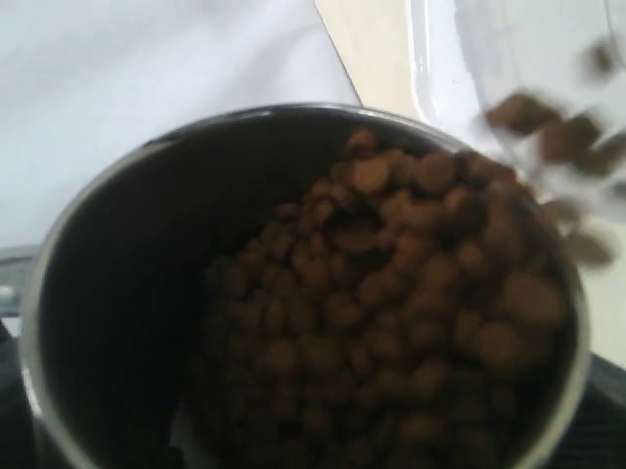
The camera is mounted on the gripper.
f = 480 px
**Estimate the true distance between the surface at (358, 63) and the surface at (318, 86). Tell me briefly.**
Around 4.6cm, point to point.

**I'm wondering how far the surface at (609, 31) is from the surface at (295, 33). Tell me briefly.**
Roughly 31.1cm.

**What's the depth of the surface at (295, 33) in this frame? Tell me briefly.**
Maybe 49.3cm.

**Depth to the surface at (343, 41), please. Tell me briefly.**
Close to 49.0cm.

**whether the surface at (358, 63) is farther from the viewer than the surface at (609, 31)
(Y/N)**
Y

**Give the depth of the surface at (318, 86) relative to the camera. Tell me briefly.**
Close to 49.6cm.

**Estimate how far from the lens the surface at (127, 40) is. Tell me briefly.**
Maybe 44.4cm.

